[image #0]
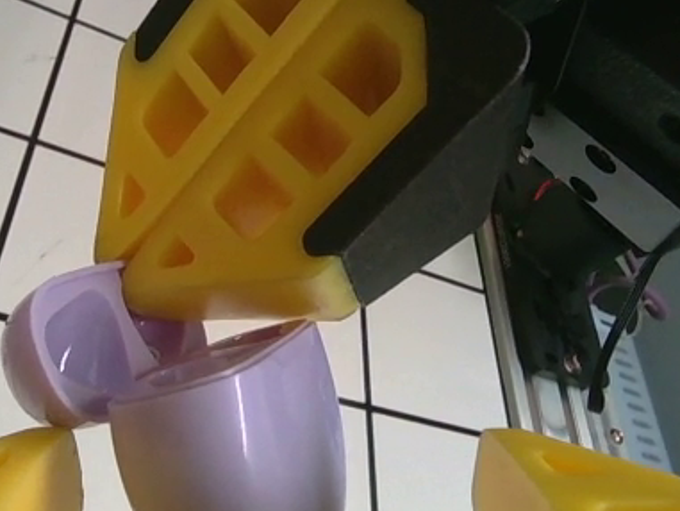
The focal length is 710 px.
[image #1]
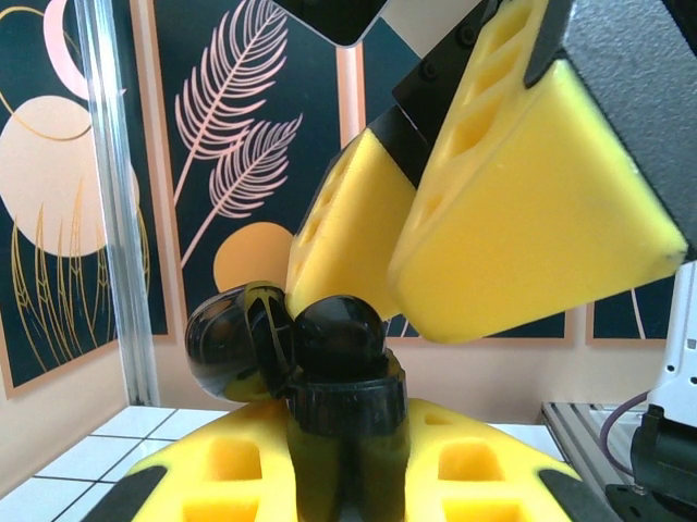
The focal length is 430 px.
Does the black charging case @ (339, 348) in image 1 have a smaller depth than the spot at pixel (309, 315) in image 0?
yep
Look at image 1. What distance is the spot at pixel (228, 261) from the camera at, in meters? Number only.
0.770
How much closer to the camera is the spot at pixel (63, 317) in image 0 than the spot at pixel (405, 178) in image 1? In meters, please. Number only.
0.039
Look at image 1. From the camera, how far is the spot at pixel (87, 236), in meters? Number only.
0.720
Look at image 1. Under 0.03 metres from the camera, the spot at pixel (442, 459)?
nope
